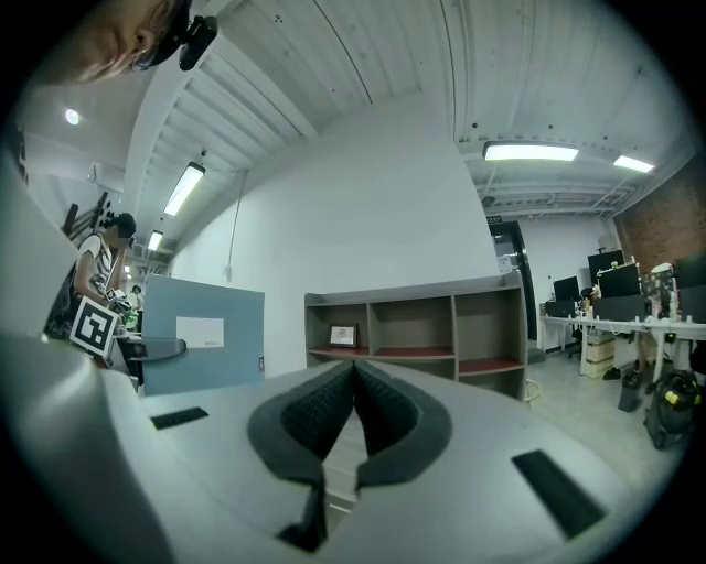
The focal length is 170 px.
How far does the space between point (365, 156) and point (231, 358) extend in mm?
1158

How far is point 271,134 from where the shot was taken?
1168mm

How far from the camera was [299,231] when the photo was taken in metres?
1.008

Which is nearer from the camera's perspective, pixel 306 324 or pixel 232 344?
pixel 232 344

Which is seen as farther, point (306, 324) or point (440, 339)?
point (306, 324)

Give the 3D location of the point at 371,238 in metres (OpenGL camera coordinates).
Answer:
(0.086, 0.204, -0.811)

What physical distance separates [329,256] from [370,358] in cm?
55.8

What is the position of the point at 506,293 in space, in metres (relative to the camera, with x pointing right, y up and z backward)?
(0.603, -0.056, -0.519)

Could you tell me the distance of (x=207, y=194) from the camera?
165.4 centimetres

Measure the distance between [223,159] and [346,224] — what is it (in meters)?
1.706

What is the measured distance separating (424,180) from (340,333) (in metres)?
0.876

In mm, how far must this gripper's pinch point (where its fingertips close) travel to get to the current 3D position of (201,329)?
313

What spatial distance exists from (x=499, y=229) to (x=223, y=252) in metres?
4.371

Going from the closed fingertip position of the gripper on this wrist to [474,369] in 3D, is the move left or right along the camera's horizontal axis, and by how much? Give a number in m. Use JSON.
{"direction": "right", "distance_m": 0.422}

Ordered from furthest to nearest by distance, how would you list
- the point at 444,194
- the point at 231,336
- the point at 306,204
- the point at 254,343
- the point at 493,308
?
the point at 306,204, the point at 444,194, the point at 493,308, the point at 254,343, the point at 231,336

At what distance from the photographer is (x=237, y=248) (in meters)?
1.294

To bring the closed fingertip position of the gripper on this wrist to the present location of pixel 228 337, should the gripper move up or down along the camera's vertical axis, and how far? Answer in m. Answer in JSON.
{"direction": "down", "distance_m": 0.067}

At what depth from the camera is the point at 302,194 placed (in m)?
1.051

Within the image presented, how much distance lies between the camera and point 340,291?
2.747ft

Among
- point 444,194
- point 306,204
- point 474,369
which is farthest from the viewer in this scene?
point 306,204

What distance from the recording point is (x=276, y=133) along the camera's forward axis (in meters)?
1.158

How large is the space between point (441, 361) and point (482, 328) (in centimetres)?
21.1

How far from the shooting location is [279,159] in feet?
4.160

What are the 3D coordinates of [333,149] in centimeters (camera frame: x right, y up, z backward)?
(-14.4, 93.7, -101.3)

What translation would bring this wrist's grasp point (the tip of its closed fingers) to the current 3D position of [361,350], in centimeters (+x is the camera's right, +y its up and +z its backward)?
(3.8, -25.0, -56.5)

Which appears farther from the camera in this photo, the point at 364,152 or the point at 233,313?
the point at 364,152

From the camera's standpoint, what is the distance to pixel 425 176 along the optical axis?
739 mm
